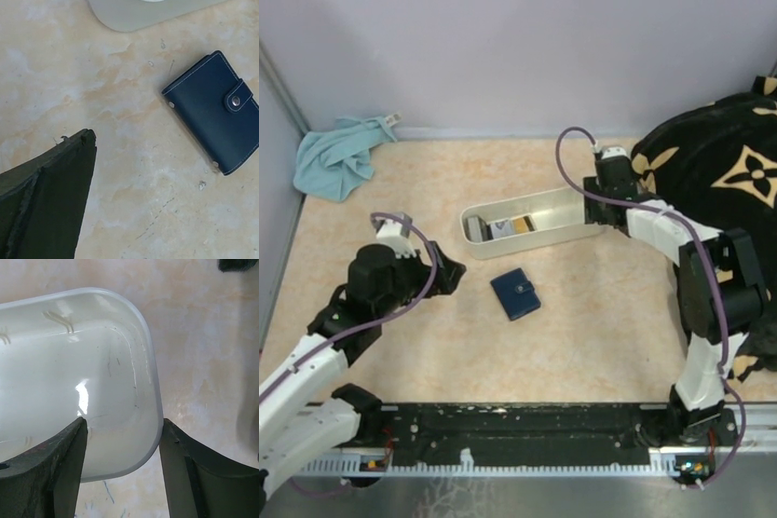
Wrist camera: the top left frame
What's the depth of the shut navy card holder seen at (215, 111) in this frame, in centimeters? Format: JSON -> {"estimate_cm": 32.3}
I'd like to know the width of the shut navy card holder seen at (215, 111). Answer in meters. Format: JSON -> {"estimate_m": 0.106}
